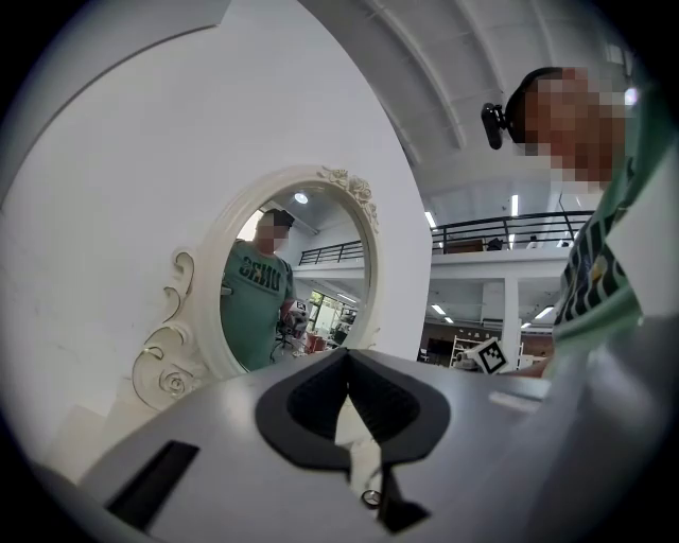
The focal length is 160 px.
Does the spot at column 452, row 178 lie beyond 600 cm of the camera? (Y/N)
N
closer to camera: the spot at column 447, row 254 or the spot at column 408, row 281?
The nearer one is the spot at column 408, row 281.
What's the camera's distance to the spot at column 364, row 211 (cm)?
It's roughly 54 cm from the lens.
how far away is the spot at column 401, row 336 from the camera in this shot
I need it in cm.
77 cm, roughly.
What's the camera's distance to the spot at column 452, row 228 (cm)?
The spot at column 452, row 228 sits about 329 cm away.
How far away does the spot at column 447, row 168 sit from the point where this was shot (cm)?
Depth: 391 cm.
